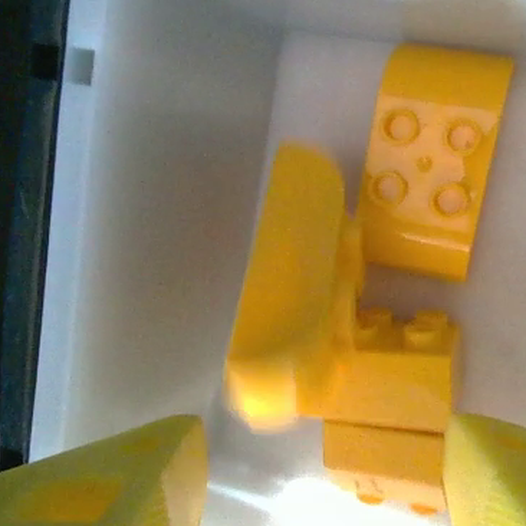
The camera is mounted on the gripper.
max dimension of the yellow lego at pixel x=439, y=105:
58mm
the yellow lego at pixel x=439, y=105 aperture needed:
31mm
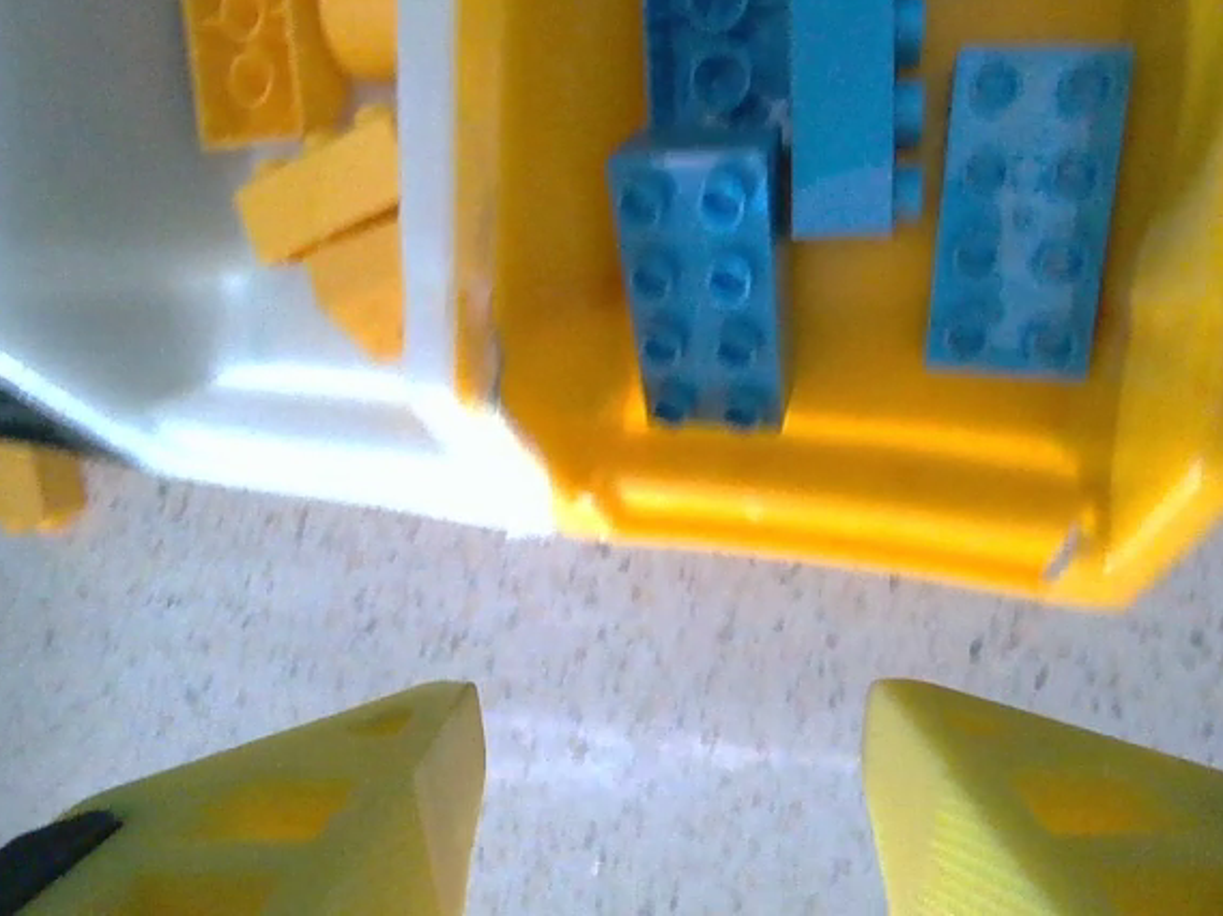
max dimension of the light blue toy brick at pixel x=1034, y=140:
62mm
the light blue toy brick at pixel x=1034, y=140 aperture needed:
31mm
